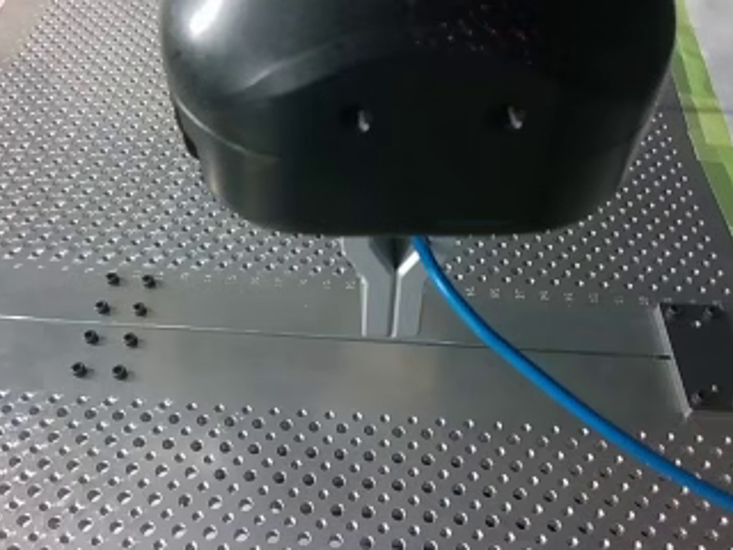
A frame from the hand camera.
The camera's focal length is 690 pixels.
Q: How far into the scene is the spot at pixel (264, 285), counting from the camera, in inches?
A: 22.6 in from the camera.
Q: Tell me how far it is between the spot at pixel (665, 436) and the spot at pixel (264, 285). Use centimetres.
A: 32.2 cm
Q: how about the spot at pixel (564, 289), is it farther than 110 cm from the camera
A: No.
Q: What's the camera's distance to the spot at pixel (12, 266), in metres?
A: About 0.573 m from the camera.
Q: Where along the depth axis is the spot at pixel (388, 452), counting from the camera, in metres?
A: Its depth is about 0.479 m.
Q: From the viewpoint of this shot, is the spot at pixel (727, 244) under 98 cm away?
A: Yes.
